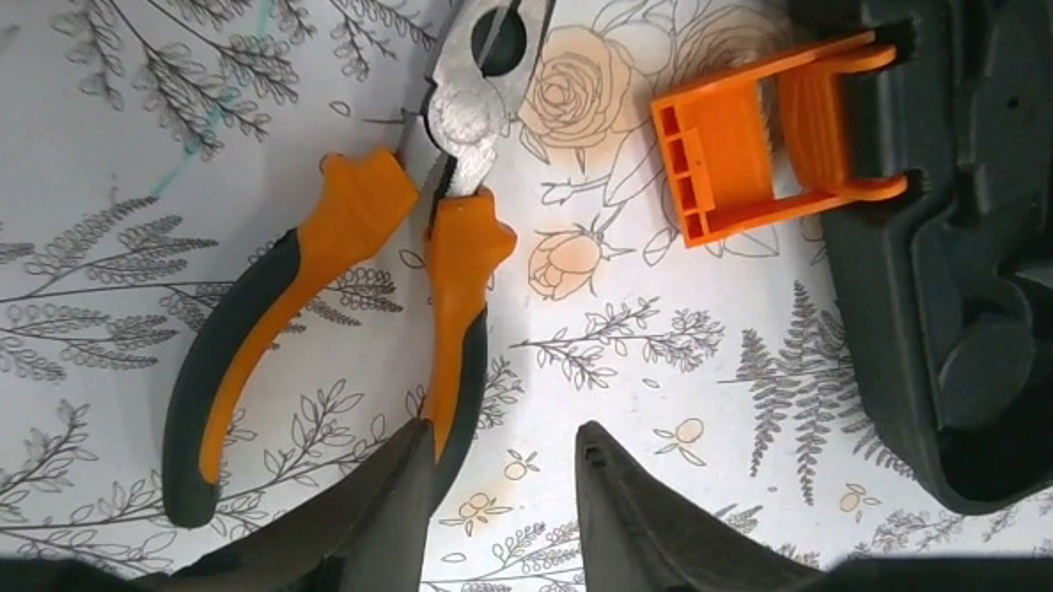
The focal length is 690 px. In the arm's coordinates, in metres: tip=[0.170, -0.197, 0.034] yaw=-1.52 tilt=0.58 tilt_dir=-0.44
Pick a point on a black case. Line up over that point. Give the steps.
Black case: pixel (993, 185)
Where the gripper would land: (483, 407)
Error right in the picture ≈ 0.129 m
Error up in the picture ≈ 0.049 m
Picture right, in the arm's axes = (cos(yaw), sin(yaw)) = (cos(-1.52), sin(-1.52)) = (0.051, -0.999)
Picture up, in the arm's axes = (-sin(yaw), cos(yaw)) = (0.999, 0.051)
Move = error right × picture right + error up × picture up = 0.129 × (0.051, -0.999) + 0.049 × (0.999, 0.051) = (0.056, -0.126) m
New position = tip + move = (0.170, -0.197) + (0.056, -0.126) = (0.226, -0.323) m
Distance to move = √(0.056² + (-0.126)²) = 0.138 m
Lined up before moving (within 0.02 m)? 0.138 ≥ 0.02, so no
